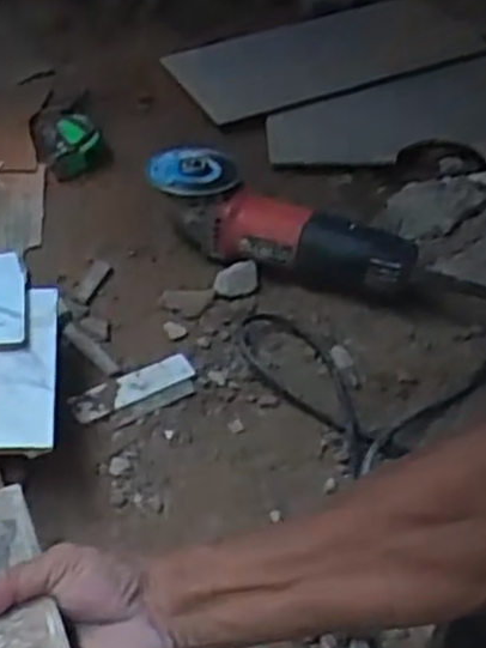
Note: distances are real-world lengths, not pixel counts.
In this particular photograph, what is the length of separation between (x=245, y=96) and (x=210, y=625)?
725 mm

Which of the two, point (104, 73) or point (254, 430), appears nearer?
point (254, 430)

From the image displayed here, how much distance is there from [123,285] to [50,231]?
103 mm

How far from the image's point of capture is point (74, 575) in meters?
0.480

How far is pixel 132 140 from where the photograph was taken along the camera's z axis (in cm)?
99.6

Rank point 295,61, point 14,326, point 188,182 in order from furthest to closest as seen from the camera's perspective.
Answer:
point 295,61 > point 188,182 > point 14,326

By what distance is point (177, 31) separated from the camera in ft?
3.942

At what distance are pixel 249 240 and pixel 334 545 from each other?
0.427m

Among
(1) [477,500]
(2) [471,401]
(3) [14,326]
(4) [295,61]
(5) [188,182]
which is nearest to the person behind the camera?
(1) [477,500]

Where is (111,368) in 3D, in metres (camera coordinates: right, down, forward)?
(-0.112, 0.038, 0.759)

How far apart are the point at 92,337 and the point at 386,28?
2.157 feet

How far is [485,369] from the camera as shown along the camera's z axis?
2.604ft

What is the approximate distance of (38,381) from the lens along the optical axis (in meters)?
0.654

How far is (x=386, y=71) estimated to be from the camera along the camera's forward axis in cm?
112.7

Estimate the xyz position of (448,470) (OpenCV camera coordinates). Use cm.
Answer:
(10.3, 7.3, 45.5)

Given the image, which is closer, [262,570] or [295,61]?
[262,570]

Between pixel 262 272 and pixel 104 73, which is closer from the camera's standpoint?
pixel 262 272

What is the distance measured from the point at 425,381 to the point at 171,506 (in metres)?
0.246

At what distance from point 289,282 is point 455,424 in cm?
20.8

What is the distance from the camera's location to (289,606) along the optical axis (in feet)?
1.557

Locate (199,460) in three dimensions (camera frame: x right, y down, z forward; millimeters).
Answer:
(-35, 108, 707)

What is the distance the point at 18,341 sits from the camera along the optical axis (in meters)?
0.678

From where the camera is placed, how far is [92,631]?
0.482 meters
